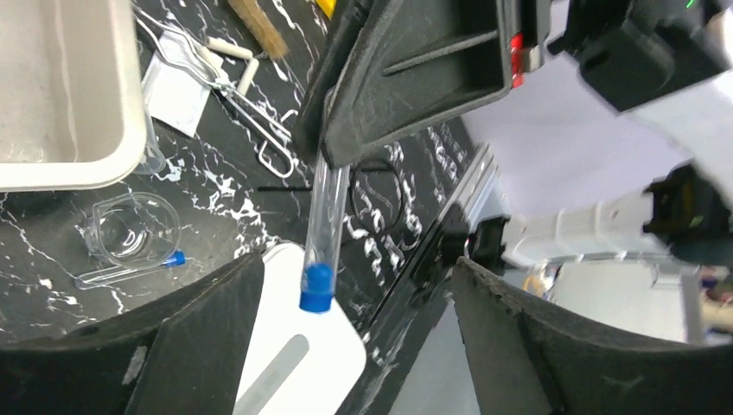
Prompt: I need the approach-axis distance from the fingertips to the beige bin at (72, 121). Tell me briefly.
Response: About 14.1 centimetres along the axis.

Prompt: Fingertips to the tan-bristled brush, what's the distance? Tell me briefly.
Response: The tan-bristled brush is 36.3 centimetres away.

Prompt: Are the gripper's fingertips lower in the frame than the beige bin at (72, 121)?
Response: Yes.

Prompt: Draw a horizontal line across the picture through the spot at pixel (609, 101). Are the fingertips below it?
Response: Yes.

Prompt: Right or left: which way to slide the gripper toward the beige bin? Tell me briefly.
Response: For the beige bin, it's left.

